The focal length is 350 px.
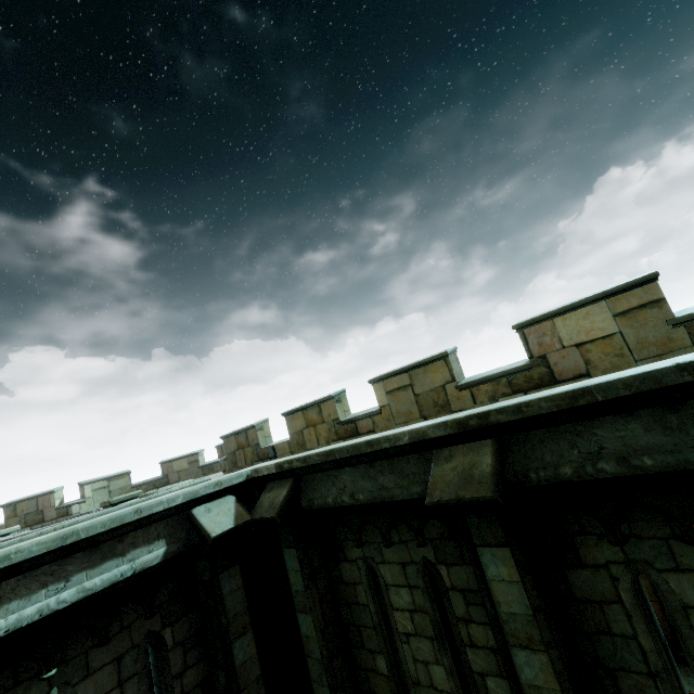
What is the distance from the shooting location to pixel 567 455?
10.8 ft

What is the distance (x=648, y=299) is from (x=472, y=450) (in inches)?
181

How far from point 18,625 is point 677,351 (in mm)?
9444

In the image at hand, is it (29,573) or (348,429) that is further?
(348,429)

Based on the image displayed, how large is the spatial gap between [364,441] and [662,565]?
10.0ft

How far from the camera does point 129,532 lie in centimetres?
468

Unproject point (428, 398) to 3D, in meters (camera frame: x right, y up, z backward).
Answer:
(1.94, -1.22, -8.21)

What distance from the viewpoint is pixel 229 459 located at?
13.5 metres

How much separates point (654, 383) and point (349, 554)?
4495mm

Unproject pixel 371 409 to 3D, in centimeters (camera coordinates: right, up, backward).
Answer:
(68, -173, -962)

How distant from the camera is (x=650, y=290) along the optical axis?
18.8ft

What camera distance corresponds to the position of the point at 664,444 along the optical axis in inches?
113

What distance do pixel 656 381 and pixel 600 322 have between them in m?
3.97

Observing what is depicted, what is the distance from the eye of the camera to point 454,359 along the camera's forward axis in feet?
26.8

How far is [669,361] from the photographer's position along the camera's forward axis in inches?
118

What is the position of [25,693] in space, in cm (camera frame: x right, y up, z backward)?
(-350, -377, -378)

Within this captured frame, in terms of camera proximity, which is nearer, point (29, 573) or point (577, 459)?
point (577, 459)

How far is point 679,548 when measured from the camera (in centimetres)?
298

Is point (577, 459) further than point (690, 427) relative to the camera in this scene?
Yes

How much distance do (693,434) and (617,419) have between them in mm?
481

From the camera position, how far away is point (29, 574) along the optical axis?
3957mm

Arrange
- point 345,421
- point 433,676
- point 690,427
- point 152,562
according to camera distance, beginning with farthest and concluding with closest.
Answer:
point 345,421 > point 152,562 > point 433,676 > point 690,427

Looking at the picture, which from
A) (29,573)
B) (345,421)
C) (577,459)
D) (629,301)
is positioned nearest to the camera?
(577,459)
